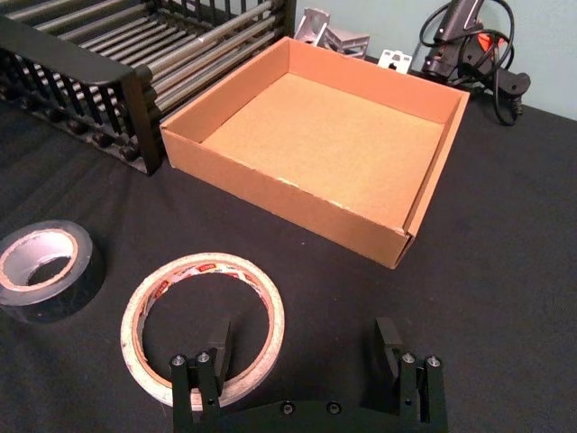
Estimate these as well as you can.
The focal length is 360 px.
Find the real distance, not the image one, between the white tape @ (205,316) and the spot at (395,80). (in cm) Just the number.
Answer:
29.2
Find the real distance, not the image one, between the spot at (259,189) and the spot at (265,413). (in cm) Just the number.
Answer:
16.9
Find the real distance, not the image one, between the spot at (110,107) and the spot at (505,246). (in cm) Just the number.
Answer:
32.0
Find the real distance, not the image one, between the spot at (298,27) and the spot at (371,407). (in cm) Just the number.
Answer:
44.5
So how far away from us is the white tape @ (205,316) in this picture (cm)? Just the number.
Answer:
21.8
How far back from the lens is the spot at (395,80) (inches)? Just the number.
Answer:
14.1
